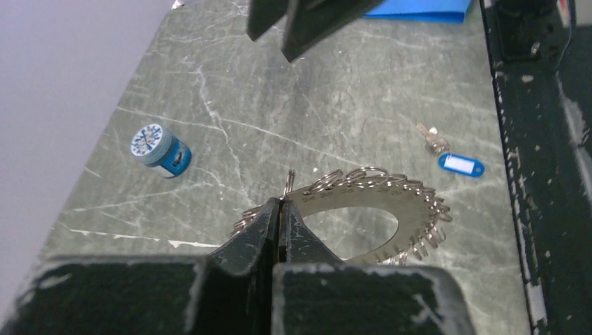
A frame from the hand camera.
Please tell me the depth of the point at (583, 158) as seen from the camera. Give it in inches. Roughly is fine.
12 in or so.

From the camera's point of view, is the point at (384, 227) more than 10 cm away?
Yes.

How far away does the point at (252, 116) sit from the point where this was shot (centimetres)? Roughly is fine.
That's 50 cm.

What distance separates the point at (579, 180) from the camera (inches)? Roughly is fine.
I'd estimate 12 in.

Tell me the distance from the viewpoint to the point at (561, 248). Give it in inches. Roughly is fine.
Maybe 11 in.

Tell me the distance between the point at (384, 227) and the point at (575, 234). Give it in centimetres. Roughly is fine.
Around 18 cm, point to point.

